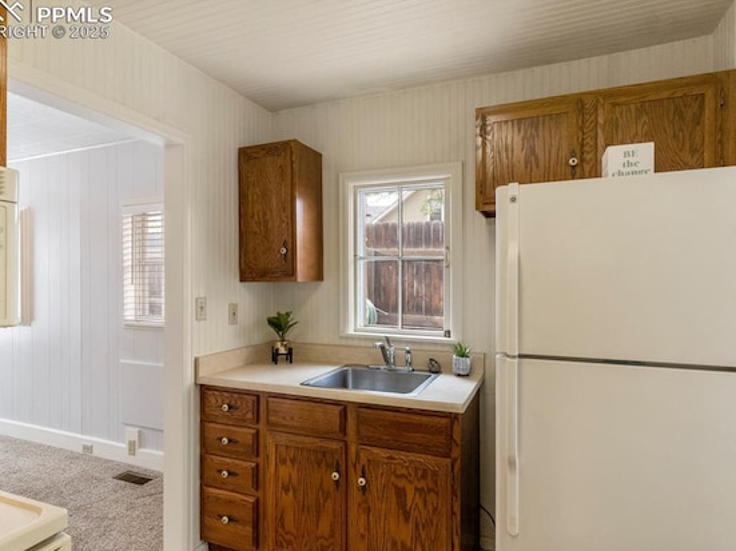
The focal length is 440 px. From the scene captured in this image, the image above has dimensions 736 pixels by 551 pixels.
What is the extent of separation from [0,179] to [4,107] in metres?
0.25

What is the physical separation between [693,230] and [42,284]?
4.58 metres

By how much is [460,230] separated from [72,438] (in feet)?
11.7

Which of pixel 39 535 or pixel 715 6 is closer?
pixel 39 535

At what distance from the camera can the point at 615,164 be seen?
1.49 meters

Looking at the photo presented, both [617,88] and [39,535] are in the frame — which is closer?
[39,535]

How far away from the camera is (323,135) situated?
2.79 meters

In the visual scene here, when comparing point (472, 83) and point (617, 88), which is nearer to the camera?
point (617, 88)

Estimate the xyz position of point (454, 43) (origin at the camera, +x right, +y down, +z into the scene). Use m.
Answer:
(0.41, -1.10, 2.06)

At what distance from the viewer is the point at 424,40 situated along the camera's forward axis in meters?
2.04

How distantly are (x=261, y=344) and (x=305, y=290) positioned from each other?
1.45 ft

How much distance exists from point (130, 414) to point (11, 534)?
2.57m

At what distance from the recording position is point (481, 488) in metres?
2.32

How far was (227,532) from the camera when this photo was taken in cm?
220

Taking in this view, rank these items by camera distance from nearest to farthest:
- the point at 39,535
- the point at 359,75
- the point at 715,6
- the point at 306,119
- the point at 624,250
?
the point at 39,535 → the point at 624,250 → the point at 715,6 → the point at 359,75 → the point at 306,119

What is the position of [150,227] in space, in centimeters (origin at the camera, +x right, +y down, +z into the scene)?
(-164, -36, 331)

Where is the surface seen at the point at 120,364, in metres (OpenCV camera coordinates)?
(-1.91, 0.69, 3.40)

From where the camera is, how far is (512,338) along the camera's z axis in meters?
1.39

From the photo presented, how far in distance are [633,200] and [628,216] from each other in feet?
0.16

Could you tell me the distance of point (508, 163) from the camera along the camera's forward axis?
2.02 m

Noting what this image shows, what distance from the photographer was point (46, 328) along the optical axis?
3797 millimetres

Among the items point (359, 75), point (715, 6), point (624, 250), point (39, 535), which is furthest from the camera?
point (359, 75)

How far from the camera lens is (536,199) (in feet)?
4.57
